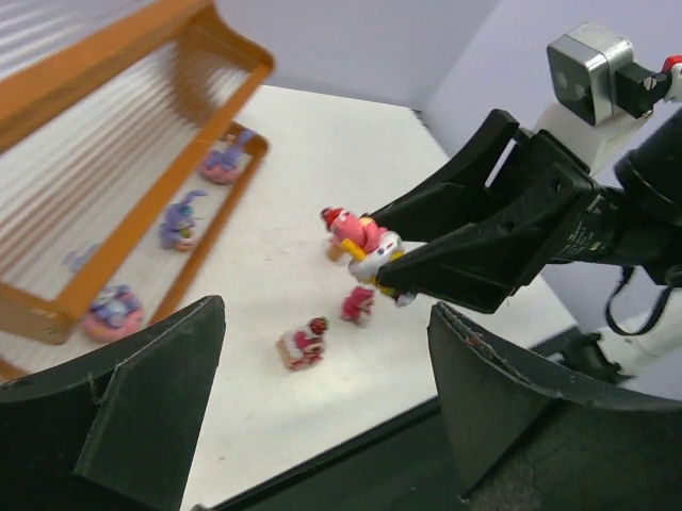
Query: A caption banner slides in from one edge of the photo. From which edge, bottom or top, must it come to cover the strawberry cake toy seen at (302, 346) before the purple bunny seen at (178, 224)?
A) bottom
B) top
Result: A) bottom
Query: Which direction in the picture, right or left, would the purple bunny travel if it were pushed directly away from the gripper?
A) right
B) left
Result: B) left
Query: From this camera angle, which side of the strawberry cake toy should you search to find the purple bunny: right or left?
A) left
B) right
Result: A) left
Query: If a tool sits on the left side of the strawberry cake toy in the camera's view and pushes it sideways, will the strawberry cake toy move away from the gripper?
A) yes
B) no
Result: B) no
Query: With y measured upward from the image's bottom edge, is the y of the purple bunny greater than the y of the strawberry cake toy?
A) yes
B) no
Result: A) yes
